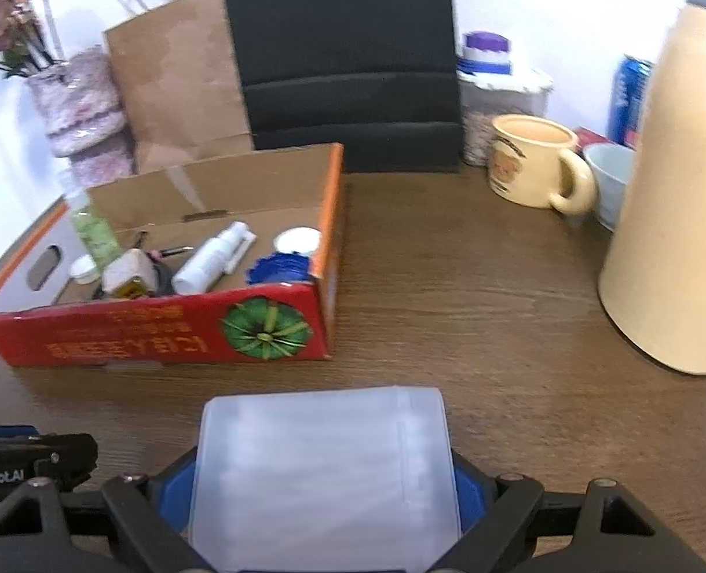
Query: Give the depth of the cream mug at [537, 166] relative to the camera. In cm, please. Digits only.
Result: 40.7
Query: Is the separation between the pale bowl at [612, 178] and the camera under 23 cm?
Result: no
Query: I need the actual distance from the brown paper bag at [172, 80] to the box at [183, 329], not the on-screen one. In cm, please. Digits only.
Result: 42.5
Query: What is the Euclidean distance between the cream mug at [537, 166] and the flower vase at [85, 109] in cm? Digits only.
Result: 58.8
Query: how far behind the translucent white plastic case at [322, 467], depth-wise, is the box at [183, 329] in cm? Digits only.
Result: 16.0
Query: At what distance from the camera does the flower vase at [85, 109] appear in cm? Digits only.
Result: 49.5
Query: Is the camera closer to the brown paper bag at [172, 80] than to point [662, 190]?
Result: no
